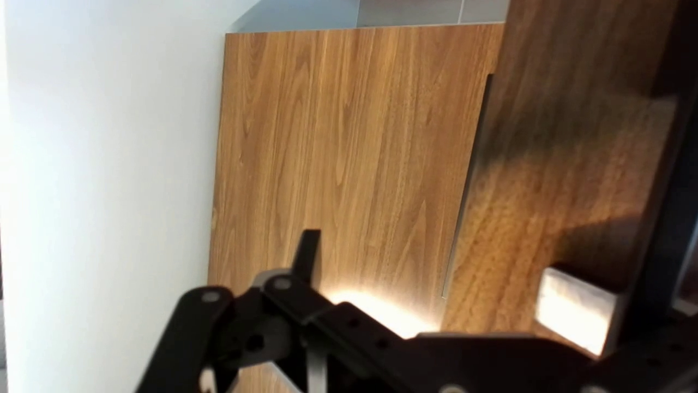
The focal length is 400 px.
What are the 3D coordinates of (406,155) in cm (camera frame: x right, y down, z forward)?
(6.3, -4.8, 45.7)

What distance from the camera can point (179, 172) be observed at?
0.74 m

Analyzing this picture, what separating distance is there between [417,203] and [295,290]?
1.149 ft

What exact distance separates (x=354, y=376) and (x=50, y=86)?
69.6 cm

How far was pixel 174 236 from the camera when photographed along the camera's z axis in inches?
30.01

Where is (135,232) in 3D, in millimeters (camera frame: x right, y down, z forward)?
(-387, 62, 716)

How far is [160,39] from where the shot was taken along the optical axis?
0.66m

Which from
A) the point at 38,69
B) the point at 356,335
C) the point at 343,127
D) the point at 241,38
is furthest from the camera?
the point at 241,38

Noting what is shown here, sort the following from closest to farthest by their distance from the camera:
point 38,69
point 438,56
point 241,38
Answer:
point 438,56, point 38,69, point 241,38

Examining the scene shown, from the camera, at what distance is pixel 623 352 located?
8.1cm

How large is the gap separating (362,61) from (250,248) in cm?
37.7

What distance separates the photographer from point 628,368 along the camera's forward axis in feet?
0.25

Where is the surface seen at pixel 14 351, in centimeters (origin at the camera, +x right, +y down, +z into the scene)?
(-55.9, 25.6, 66.5)

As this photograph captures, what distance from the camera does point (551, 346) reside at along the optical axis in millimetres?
92

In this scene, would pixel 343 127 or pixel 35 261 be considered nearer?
pixel 343 127

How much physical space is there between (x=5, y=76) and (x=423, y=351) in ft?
2.31

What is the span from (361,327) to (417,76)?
15.55 inches

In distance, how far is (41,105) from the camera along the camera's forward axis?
0.58 metres

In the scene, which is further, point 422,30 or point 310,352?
point 422,30

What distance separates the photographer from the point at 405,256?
46.5 centimetres

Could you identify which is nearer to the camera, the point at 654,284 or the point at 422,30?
the point at 654,284

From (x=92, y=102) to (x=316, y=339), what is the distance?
686 mm

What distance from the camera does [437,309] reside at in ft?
1.44
